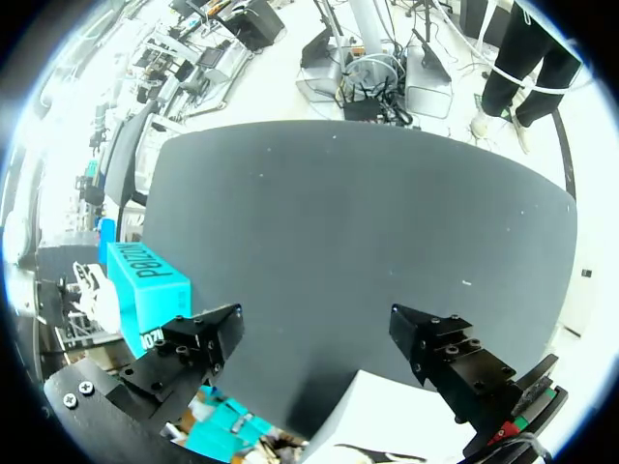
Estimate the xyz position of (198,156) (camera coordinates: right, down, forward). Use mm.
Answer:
(-302, -211, 437)

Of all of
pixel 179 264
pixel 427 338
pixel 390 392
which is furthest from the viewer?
pixel 179 264

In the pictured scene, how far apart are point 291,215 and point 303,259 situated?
2.90 inches

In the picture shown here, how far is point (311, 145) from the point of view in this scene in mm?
319

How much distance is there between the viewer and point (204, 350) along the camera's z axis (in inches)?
2.47

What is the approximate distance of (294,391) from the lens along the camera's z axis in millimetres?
320

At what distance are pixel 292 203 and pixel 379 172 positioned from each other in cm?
14.5

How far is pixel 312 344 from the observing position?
0.309 m

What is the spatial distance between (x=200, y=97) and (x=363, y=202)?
2291 mm

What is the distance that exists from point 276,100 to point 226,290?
141.4 centimetres

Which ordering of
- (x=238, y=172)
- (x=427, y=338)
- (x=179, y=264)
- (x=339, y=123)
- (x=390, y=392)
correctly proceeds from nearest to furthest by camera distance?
(x=427, y=338), (x=390, y=392), (x=339, y=123), (x=238, y=172), (x=179, y=264)

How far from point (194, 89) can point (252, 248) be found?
2.296 metres

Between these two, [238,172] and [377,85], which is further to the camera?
[377,85]

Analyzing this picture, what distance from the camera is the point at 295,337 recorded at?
0.321 metres

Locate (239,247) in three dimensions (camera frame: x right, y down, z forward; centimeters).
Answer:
(-14.3, 1.9, 36.7)

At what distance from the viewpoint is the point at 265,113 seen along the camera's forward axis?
4.141 ft

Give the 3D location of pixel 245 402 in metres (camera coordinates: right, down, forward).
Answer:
(-0.179, 0.420, 0.371)

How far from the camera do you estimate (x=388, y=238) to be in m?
0.272

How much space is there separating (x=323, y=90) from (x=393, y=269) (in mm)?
1029

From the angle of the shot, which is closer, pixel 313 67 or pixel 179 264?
pixel 179 264

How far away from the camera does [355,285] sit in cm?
28.7

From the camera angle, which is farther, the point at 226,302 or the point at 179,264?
the point at 179,264

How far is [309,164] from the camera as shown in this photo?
318mm
